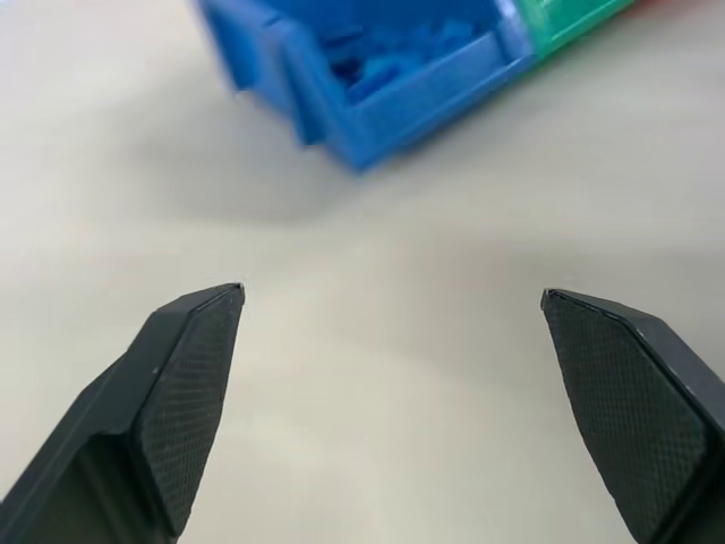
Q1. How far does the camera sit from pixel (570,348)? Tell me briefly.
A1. Pixel (570,348) is at a depth of 9.1 cm.

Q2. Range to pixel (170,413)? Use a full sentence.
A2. From the viewpoint of this photo, pixel (170,413) is 6.4 cm away.

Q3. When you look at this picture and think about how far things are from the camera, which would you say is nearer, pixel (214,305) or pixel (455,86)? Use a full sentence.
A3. Between pixel (455,86) and pixel (214,305), the nearer to the camera turns out to be pixel (214,305).

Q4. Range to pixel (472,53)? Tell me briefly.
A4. The range from the camera to pixel (472,53) is 22.0 cm.

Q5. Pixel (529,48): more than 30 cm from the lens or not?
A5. no

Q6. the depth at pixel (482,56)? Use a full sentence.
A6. The distance between the camera and pixel (482,56) comes out to 22.2 cm.

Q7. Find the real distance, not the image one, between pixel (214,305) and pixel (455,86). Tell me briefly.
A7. As the crow flies, pixel (214,305) to pixel (455,86) is 18.2 cm.

